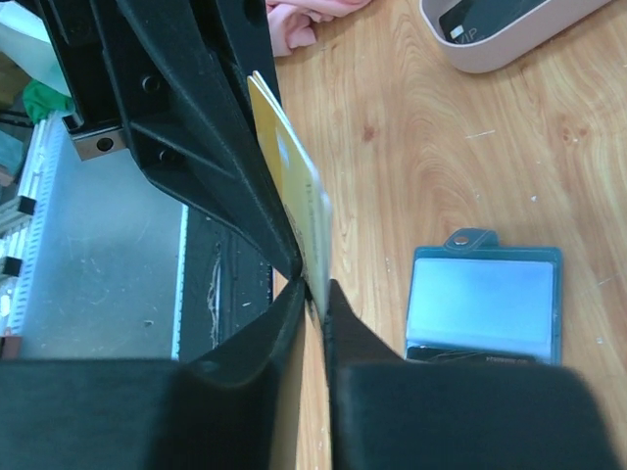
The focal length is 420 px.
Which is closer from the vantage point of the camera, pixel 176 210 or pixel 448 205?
pixel 448 205

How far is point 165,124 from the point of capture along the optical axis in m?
0.153

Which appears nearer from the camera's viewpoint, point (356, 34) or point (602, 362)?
point (602, 362)

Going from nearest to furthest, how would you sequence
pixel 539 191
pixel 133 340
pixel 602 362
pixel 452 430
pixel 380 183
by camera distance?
pixel 452 430 < pixel 602 362 < pixel 539 191 < pixel 380 183 < pixel 133 340

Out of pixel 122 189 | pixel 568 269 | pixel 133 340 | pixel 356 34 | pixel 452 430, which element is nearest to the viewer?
pixel 452 430

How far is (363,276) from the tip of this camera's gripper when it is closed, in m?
0.210

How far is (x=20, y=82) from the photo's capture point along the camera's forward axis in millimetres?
3186

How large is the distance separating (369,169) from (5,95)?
3698mm

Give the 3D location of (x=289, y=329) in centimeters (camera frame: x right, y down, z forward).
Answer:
(-0.5, 2.2, 9.8)

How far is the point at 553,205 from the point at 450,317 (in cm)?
10.8

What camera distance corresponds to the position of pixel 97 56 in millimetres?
152

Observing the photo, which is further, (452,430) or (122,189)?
(122,189)

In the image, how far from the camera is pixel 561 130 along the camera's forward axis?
300mm

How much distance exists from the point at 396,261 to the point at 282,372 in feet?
0.899

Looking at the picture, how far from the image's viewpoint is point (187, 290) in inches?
18.19

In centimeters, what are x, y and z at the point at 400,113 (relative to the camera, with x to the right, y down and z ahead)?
(8.0, -11.3, 38.5)

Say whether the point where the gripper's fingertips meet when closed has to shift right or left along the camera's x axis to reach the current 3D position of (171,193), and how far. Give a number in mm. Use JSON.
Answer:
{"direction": "left", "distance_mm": 54}

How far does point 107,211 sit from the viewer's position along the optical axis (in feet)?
1.985

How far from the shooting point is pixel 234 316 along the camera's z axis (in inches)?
16.43

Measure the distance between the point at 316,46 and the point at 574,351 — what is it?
0.396m

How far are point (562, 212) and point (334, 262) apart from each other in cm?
18.3

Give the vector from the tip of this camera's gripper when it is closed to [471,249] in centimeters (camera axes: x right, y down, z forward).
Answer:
(10.3, -0.9, 12.2)

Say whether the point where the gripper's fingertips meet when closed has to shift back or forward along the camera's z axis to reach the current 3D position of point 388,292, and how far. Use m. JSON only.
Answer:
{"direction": "forward", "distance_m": 0.188}

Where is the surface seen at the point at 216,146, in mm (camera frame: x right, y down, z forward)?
(-31, -28, 136)

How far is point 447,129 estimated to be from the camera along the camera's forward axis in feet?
1.157

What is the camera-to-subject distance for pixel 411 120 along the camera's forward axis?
1.233 feet

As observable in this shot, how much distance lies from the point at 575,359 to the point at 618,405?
0.032 metres
